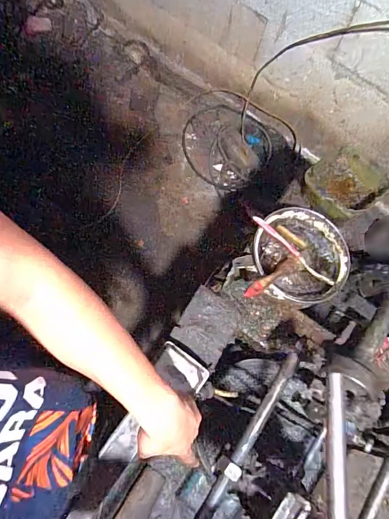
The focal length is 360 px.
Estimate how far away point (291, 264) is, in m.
0.603
